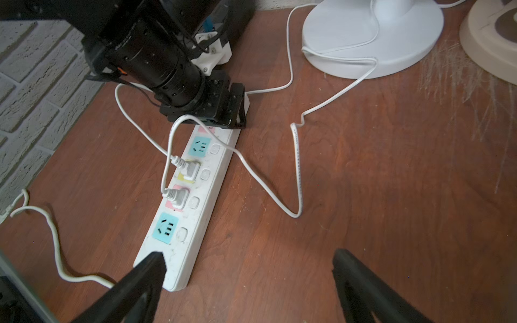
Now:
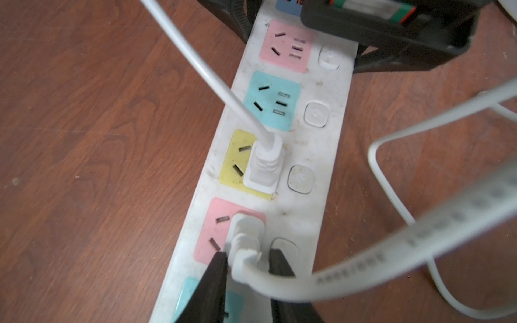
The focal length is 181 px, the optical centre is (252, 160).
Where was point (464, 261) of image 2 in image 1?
[301, 193]
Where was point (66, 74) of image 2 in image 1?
[132, 161]
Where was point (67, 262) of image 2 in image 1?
[133, 234]
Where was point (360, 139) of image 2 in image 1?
[248, 151]
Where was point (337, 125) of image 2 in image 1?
[221, 148]
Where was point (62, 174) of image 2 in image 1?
[131, 200]
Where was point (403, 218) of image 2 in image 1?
[269, 181]
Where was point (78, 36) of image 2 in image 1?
[135, 146]
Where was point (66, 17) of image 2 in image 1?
[131, 140]
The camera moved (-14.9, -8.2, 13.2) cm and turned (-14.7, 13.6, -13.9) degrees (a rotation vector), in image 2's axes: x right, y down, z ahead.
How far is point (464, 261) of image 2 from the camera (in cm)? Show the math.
In image 1: (301, 193)
Lens distortion: small, but non-square pixels can throw off triangulation
Depth by eye: about 12.9 cm
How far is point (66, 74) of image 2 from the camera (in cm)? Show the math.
In image 1: (132, 161)
Lens distortion: small, but non-square pixels can throw off triangulation
Depth by eye: about 15.3 cm
